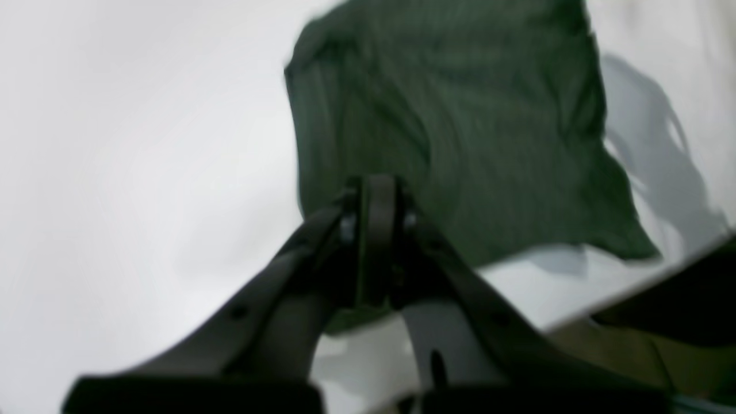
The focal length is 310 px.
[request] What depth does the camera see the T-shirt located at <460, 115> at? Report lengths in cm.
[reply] I'd say 22 centimeters.
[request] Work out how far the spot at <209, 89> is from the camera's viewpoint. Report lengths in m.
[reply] Roughly 0.18 meters from the viewpoint.
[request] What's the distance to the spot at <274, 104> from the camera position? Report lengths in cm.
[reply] Its depth is about 19 centimeters.
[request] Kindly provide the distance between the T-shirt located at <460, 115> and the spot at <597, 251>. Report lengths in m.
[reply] Somewhere around 0.16 meters.
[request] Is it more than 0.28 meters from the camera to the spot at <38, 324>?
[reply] No.
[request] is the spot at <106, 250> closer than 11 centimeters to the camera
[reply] No.
